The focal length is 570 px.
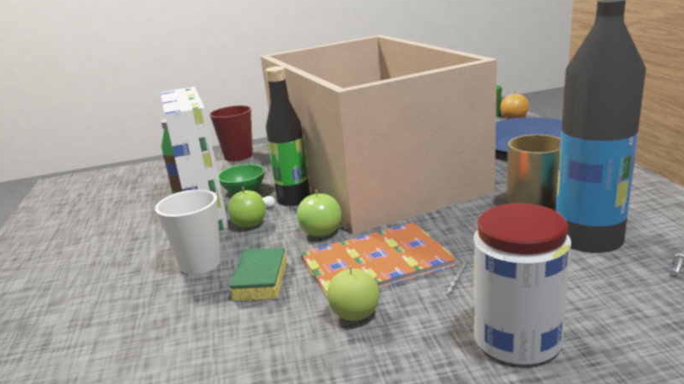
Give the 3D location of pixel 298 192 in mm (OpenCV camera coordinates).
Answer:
(-75, 2, 966)

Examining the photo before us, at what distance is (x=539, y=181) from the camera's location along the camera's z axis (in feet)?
2.681

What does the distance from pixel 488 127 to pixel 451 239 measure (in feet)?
0.655

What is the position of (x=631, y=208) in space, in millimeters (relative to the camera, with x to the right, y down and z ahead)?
(430, 24, 852)

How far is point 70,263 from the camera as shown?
0.858 meters

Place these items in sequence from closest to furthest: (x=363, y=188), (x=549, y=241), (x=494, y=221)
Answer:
1. (x=549, y=241)
2. (x=494, y=221)
3. (x=363, y=188)

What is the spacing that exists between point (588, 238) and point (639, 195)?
209mm

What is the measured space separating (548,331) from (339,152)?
1.284 ft

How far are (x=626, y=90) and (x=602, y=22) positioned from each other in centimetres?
8.4

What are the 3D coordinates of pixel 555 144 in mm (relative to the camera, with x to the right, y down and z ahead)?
(319, -70, 853)

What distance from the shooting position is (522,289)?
529 mm

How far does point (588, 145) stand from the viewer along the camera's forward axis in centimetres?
69.6

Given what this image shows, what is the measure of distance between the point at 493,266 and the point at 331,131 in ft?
1.218

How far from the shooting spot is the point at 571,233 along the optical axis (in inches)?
29.71

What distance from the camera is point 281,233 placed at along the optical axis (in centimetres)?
88.4

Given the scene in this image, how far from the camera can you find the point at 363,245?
80.4cm

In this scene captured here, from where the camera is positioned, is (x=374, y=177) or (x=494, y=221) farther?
(x=374, y=177)

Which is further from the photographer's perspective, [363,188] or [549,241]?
[363,188]

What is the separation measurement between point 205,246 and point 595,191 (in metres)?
0.515

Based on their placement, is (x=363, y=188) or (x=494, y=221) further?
(x=363, y=188)

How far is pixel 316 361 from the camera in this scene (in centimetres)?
60.3

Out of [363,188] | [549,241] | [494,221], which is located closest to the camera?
[549,241]

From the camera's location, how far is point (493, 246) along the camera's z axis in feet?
1.747
